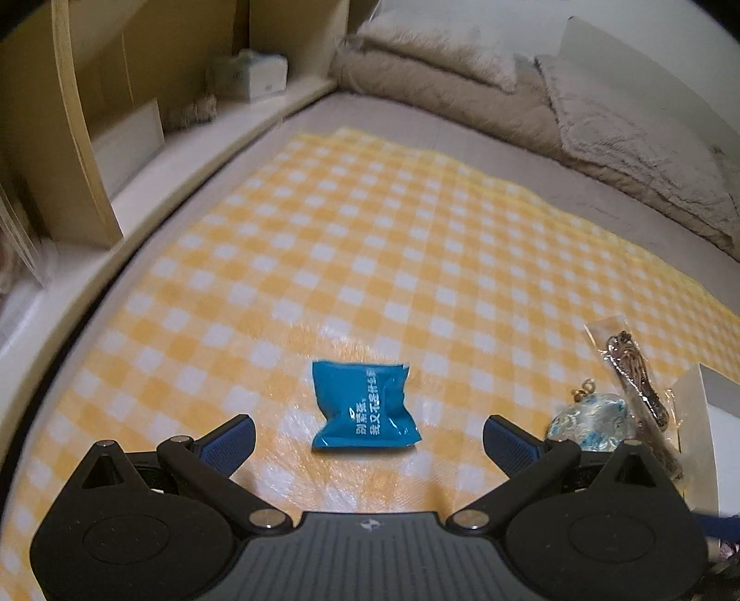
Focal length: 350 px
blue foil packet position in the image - 364,405
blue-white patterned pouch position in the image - 590,421
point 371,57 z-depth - 58.0cm
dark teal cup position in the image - No dark teal cup in this image
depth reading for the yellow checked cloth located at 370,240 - 32.9cm
